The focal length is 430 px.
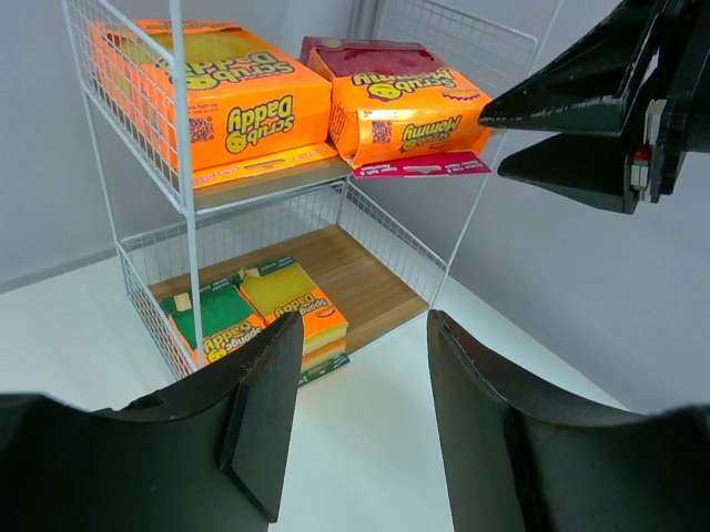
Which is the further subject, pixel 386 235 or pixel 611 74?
pixel 386 235

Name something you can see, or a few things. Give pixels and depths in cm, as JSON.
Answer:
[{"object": "green-topped pack", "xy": [216, 316], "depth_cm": 40.7}, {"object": "yellow-topped pack", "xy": [291, 299], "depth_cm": 44.1}]

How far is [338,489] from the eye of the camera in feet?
1.21

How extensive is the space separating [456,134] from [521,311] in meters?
0.36

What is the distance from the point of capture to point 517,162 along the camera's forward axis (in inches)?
11.67

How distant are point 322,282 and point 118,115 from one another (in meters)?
0.30

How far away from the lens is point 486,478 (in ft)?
0.25

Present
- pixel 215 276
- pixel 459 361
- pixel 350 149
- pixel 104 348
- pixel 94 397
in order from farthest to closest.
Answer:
pixel 215 276 → pixel 104 348 → pixel 94 397 → pixel 350 149 → pixel 459 361

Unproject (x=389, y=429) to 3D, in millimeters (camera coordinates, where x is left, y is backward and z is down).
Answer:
(-29, -420, 158)

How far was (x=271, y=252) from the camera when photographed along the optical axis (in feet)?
1.86

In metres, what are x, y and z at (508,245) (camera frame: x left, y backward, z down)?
(-0.198, -0.579, -0.028)

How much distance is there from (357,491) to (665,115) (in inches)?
13.64

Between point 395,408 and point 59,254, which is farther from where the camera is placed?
point 59,254

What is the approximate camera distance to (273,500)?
0.10 metres

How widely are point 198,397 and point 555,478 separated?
0.06m

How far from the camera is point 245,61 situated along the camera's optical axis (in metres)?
0.27

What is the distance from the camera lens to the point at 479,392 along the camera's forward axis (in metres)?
0.08

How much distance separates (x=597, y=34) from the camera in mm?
229
